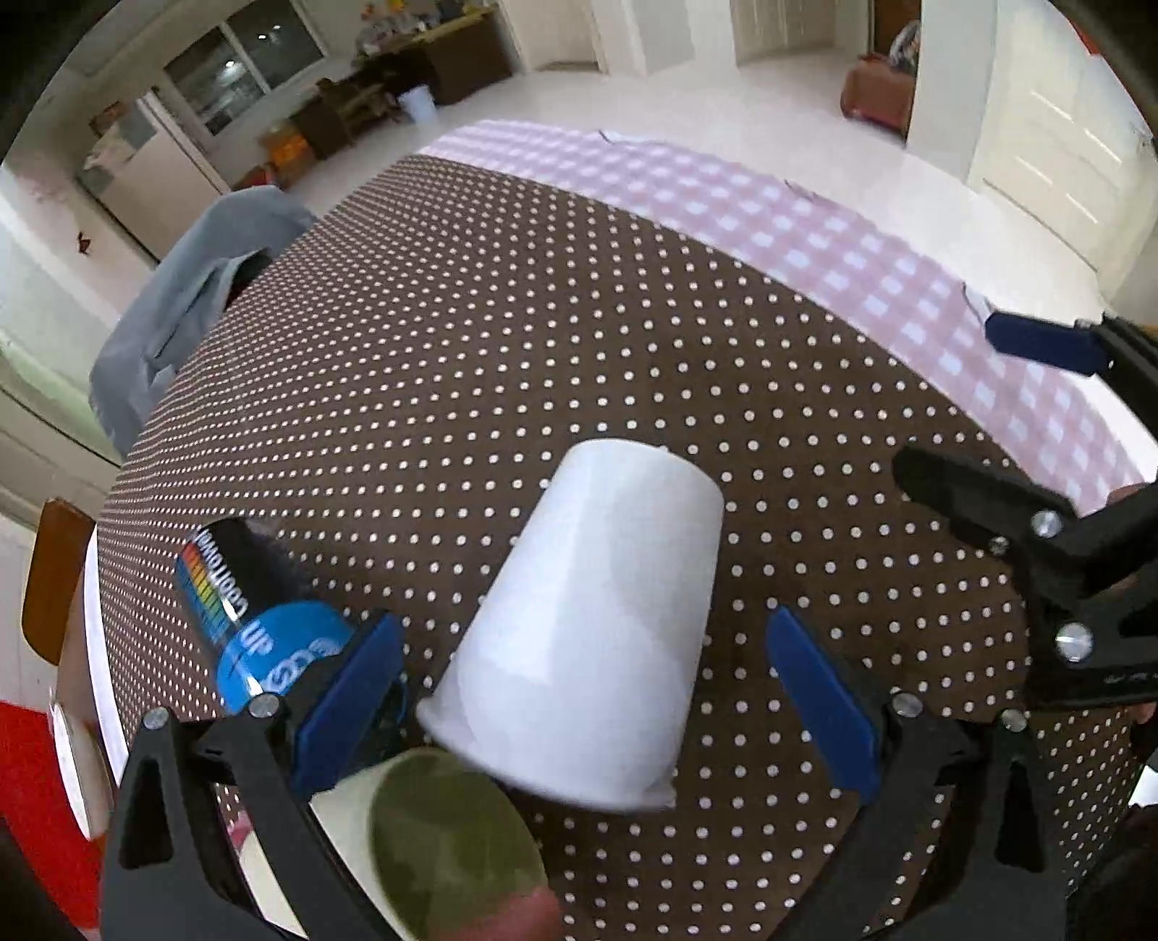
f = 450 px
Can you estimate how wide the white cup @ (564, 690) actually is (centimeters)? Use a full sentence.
The span of the white cup @ (564, 690) from edge to edge is 5.7 cm.
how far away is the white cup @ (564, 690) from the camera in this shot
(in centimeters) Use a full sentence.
Seen from the camera, the white cup @ (564, 690) lies at a depth of 8.8 cm.
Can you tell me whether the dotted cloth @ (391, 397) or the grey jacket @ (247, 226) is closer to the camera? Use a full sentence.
Between the dotted cloth @ (391, 397) and the grey jacket @ (247, 226), the lens is nearest to the dotted cloth.
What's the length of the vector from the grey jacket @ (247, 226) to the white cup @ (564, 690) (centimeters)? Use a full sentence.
A string stretched from the grey jacket @ (247, 226) to the white cup @ (564, 690) would measure 72.8 cm.
